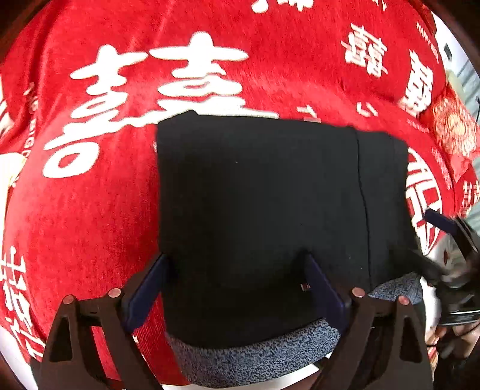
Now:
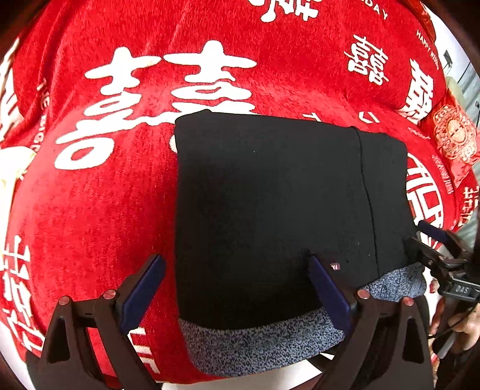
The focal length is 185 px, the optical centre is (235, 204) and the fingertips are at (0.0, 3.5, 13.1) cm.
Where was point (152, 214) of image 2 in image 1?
[138, 225]
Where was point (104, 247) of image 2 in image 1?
[93, 258]
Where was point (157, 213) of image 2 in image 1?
[142, 224]
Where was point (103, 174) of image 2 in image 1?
[88, 182]
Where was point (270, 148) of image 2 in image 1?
[257, 151]
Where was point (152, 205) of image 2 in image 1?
[138, 215]
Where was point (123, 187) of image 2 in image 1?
[108, 196]
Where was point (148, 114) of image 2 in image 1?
[133, 115]
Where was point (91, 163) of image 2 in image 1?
[77, 170]
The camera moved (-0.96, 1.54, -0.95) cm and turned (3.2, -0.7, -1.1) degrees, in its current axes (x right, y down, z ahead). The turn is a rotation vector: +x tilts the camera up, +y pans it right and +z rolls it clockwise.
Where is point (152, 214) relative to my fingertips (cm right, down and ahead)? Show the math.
Match in image 1: (138, 225)
Lens distortion: significant, but it mostly cancels in the depth
With the camera's turn undone = (138, 225) rotated by (-3.2, 0.7, 1.1) degrees = (140, 234)
Disparity in y = 234 - 214 = 20 px
Pixels from centre = 234 - 204 = 30 px
Depth = (focal length * move down - pixels from centre * move ahead) / disparity = (185 * 1.54 - 30 * (-0.95)) / 20 = (284.9 - (-28.5)) / 20 = 313.4 / 20 = 15.7 cm
Right of the camera: about -7.5 cm
Down from the camera: about 0.9 cm
From the fingertips = (right, down, depth) - fingertips = (-7.5, 0.9, 15.7) - (0.0, 3.5, 13.1) = (-7.5, -2.6, 2.6) cm
Between the fingers? no
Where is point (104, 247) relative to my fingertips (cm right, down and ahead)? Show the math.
Match in image 1: (93, 258)
Lens distortion: too large to triangulate
Depth by eye: about 13.8 cm
Right of the camera: about -12.2 cm
Down from the camera: about 4.0 cm
From the fingertips = (right, down, depth) - fingertips = (-12.2, 4.0, 13.8) - (0.0, 3.5, 13.1) = (-12.2, 0.5, 0.7) cm
Between the fingers? no
